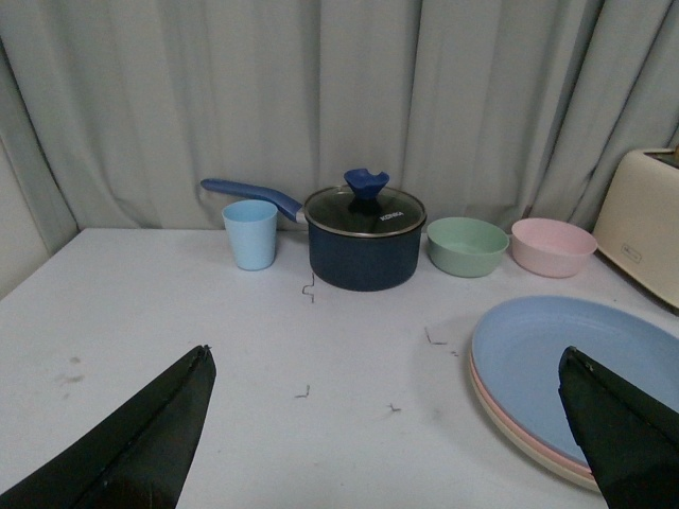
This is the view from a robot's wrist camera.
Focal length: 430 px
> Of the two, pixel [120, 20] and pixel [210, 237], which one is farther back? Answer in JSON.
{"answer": "pixel [210, 237]"}
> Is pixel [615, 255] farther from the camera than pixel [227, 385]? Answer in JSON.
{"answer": true}
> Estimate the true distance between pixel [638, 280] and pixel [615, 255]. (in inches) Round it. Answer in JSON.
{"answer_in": 2}
